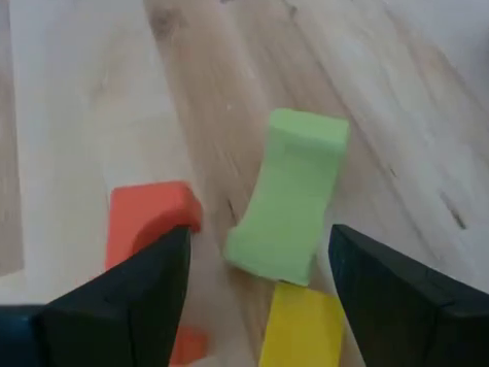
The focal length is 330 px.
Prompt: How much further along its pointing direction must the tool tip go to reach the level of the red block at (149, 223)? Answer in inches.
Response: 0.4 in

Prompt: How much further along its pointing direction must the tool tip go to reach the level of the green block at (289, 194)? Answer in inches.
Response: 0.7 in

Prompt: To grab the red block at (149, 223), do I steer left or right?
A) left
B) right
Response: A

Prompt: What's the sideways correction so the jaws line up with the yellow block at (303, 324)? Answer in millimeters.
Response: right: 13 mm

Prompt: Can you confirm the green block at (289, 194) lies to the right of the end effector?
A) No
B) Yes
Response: B

